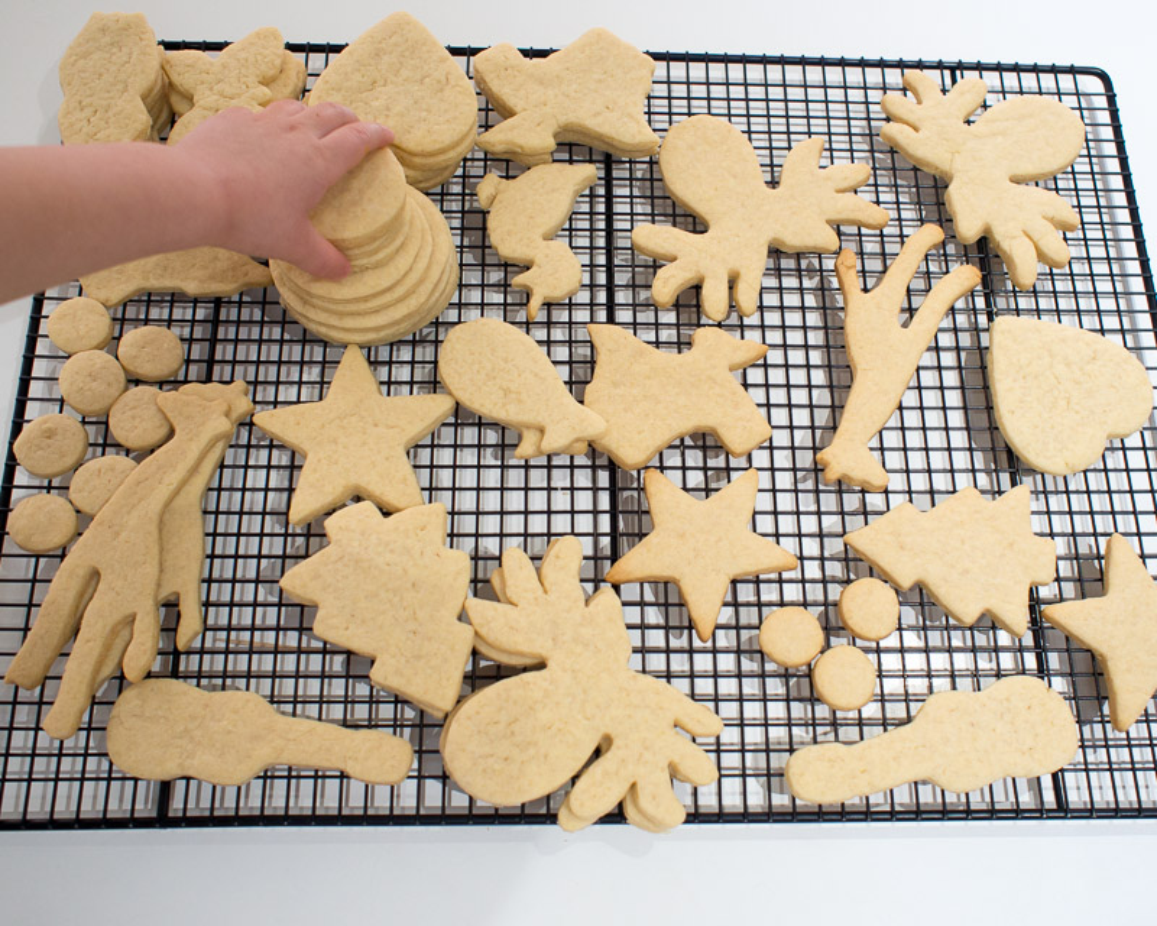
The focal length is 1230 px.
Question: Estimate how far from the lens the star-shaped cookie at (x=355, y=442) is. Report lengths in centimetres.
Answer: Depth: 46.6 centimetres.

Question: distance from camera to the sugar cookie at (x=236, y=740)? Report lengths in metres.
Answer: Approximately 0.441 metres.

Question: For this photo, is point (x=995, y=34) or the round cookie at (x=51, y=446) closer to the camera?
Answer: The round cookie at (x=51, y=446) is the nearer one.

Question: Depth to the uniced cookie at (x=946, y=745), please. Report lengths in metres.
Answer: Roughly 0.450 metres.

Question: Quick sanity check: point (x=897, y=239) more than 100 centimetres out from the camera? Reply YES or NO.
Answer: NO.

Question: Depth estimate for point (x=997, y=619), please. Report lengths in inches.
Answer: Estimated at 18.3 inches.

